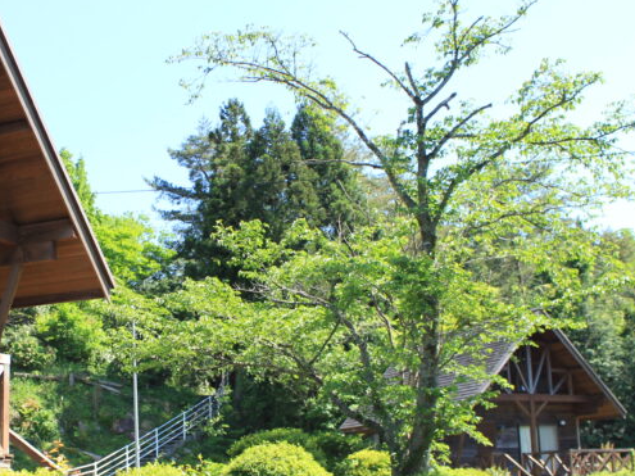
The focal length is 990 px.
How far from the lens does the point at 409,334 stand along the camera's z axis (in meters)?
18.7

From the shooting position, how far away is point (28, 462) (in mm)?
28781

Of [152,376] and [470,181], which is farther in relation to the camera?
[152,376]

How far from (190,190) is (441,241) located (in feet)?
92.5

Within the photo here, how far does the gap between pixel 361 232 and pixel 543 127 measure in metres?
3.67

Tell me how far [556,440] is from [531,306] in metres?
21.3

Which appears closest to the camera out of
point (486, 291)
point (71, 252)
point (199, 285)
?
point (71, 252)

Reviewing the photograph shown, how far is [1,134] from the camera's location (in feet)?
42.0

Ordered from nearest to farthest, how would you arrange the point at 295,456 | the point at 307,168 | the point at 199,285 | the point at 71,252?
the point at 295,456 → the point at 71,252 → the point at 199,285 → the point at 307,168

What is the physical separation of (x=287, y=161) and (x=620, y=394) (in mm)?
20814

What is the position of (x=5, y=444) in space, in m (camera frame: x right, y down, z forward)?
(-3.56, 2.37, 10.95)

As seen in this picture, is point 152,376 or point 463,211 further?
point 152,376

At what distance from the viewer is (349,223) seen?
119 feet

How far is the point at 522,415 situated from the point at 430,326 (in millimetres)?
18200

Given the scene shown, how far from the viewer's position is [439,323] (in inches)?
711

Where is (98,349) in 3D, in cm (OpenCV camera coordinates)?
(-688, 351, 3048)

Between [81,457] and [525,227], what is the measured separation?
19.0 m

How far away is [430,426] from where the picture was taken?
18.1 metres

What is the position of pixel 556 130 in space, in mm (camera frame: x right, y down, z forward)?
(4099, -1855, 17875)

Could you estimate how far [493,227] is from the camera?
18096 millimetres

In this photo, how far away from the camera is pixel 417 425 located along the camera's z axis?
18.2 meters

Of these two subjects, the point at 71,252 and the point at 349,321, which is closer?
the point at 71,252

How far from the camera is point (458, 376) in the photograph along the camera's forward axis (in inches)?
757
